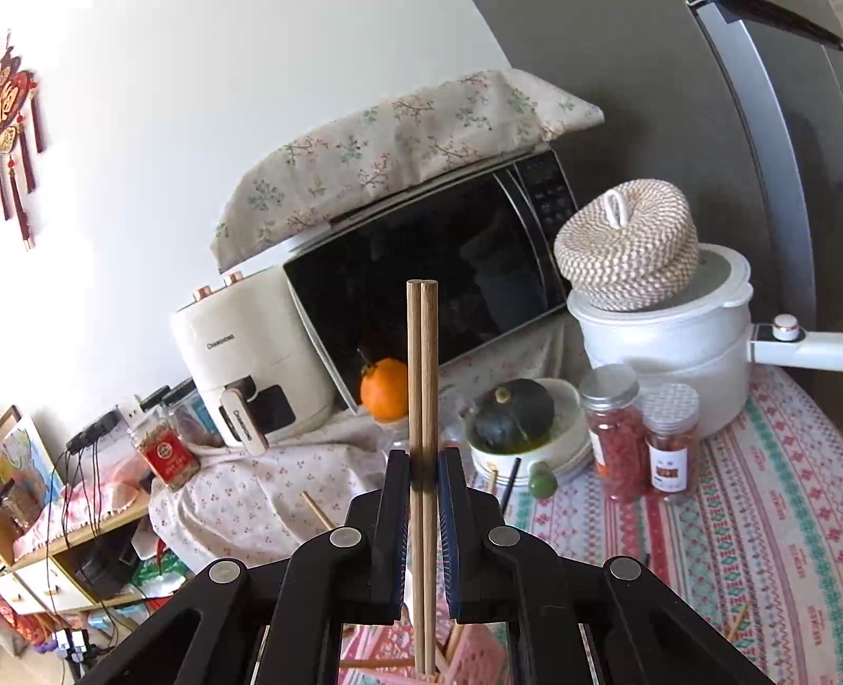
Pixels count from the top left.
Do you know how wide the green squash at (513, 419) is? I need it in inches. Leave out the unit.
3.8
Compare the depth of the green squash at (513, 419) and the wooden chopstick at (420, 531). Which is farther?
green squash
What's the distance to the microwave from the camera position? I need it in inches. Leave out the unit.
21.5
